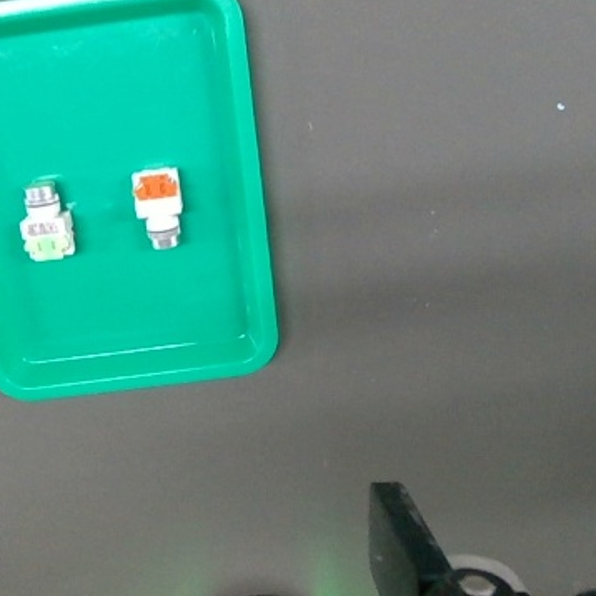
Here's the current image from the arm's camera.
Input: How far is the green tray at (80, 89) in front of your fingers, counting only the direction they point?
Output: 37.8 centimetres
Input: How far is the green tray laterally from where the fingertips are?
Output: 10.8 centimetres to the left
